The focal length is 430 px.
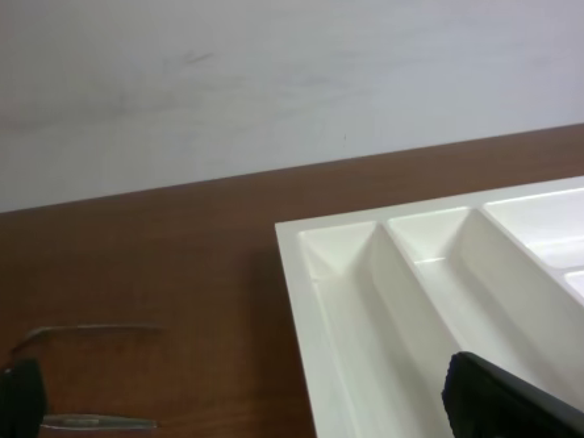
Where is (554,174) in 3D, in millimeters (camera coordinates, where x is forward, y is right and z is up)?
(531, 305, 52)

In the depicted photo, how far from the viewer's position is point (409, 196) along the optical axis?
0.519 meters

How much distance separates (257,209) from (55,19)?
0.340 m

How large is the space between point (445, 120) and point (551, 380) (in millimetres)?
411

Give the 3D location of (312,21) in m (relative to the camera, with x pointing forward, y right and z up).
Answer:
(0.543, 0.024, 0.247)

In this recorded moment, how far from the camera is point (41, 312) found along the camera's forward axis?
1.293 feet

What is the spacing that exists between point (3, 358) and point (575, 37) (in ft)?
2.490

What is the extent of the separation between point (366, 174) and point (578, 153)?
26.2 centimetres

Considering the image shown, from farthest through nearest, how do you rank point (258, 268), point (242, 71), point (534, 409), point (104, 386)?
point (242, 71) → point (258, 268) → point (104, 386) → point (534, 409)

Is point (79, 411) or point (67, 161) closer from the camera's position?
point (79, 411)

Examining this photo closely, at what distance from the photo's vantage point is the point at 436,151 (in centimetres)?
62.0

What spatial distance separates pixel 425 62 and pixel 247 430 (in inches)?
19.96

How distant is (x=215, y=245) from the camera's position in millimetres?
471

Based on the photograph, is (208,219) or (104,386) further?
(208,219)

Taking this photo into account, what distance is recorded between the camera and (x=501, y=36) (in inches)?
23.00

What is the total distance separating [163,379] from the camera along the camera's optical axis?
0.316 metres

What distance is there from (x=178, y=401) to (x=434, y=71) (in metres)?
0.518

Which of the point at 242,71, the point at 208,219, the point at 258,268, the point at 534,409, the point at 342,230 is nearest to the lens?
the point at 534,409

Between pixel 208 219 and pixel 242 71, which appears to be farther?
pixel 242 71

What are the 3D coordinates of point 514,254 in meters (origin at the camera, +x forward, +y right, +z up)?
(0.345, 0.170, -0.028)

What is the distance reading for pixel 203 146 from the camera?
59.5 centimetres

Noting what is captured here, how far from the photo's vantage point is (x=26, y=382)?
0.083m

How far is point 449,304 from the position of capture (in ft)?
1.212
